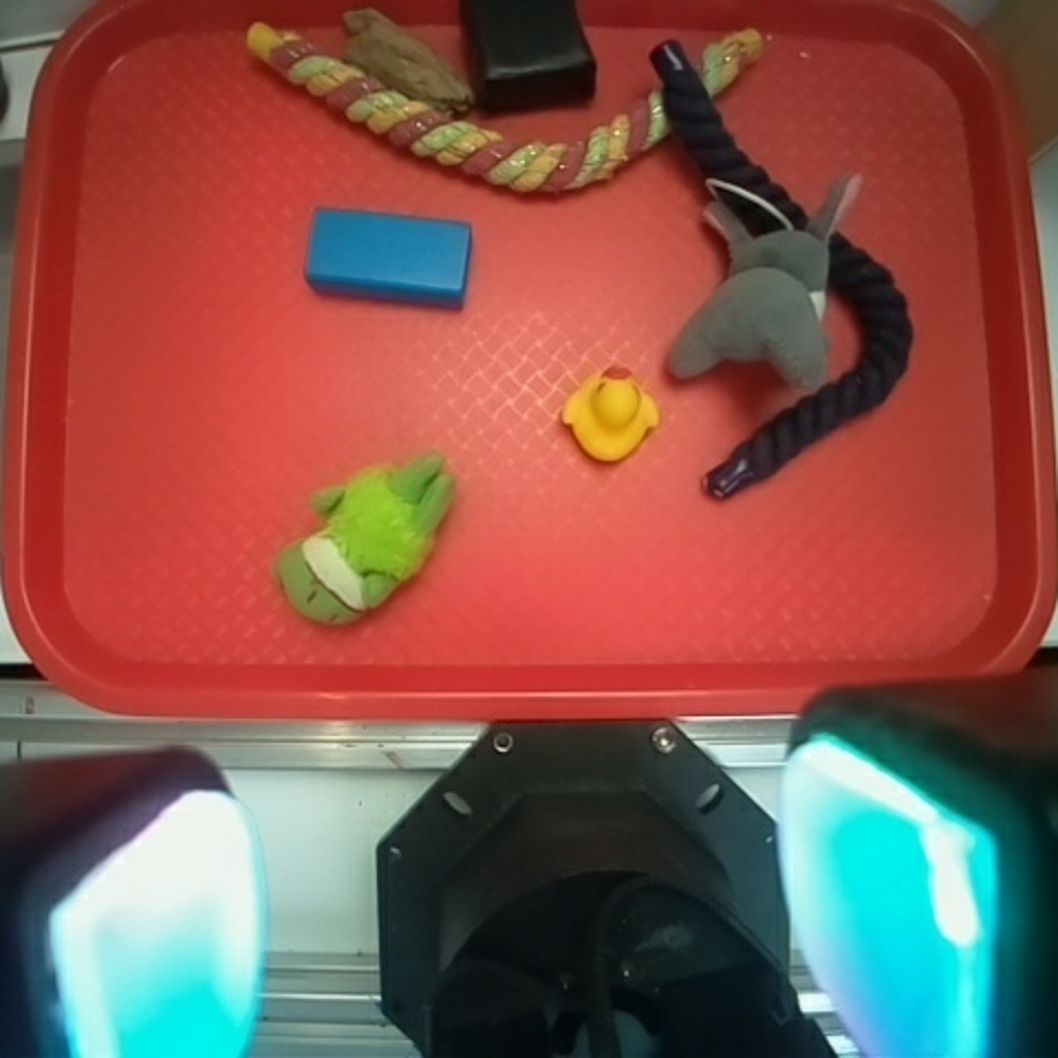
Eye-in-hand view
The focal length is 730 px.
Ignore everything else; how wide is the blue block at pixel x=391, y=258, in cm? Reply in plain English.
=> To grasp the blue block at pixel x=391, y=258, the gripper must open about 3.2 cm.
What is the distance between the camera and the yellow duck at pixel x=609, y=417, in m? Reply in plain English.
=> The yellow duck at pixel x=609, y=417 has a depth from the camera of 0.264 m.
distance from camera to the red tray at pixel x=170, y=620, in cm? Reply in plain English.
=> The depth of the red tray at pixel x=170, y=620 is 27.4 cm.
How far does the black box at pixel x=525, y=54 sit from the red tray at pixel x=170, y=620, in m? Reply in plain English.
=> A string stretched from the red tray at pixel x=170, y=620 to the black box at pixel x=525, y=54 would measure 0.257 m.
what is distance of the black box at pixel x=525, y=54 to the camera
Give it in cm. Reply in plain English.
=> The camera sees the black box at pixel x=525, y=54 at a depth of 27.2 cm.
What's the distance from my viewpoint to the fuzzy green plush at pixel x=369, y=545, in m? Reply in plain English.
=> The camera sees the fuzzy green plush at pixel x=369, y=545 at a depth of 0.248 m.
